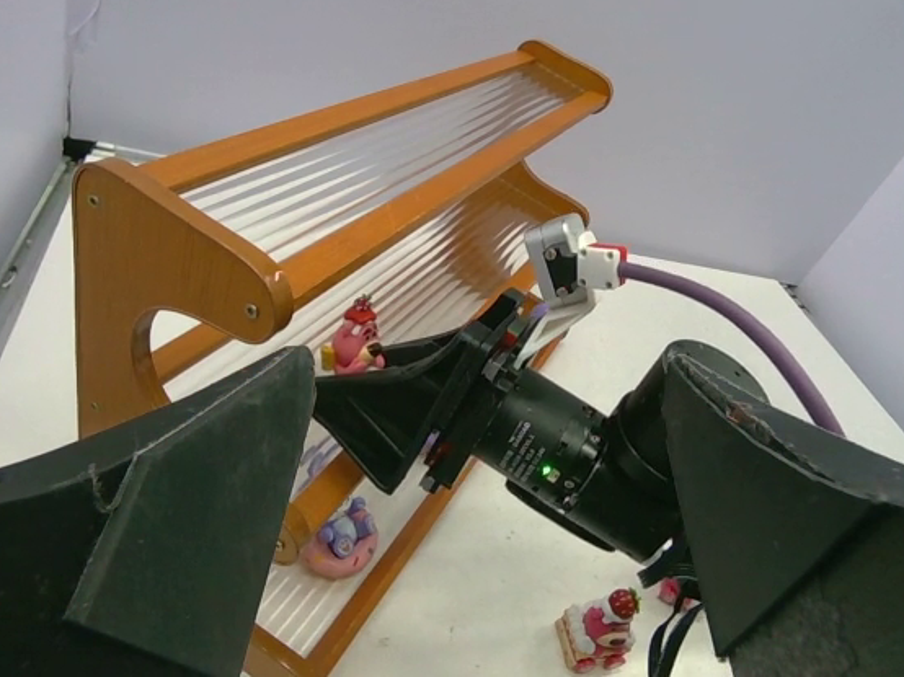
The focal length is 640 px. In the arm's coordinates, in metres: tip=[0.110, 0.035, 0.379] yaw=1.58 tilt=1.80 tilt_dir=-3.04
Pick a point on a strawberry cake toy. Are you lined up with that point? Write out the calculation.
Strawberry cake toy: pixel (596, 637)
Going straight down, the gripper lands at: (378, 574)
Offset right in the image: about 0.206 m
Offset up in the image: about 0.120 m (measured in the arm's xy plane; from this camera angle, the point appears below the landing spot)
Image right, in the arm's axes = (cos(yaw), sin(yaw)) = (cos(1.58), sin(1.58)) = (-0.009, 1.000)
Image up, in the arm's axes = (-sin(yaw), cos(yaw)) = (-1.000, -0.009)
Move = offset right * image right + offset up * image up = 0.206 * (-0.009, 1.000) + 0.120 * (-1.000, -0.009) = (-0.122, 0.205) m
Target = tip + move = (0.110, 0.035) + (-0.122, 0.205) = (-0.012, 0.240) m
Distance to move = sqrt((-0.122)^2 + 0.205^2) = 0.239 m
Lined up (within 0.02 m)? 0.239 >= 0.02, so no
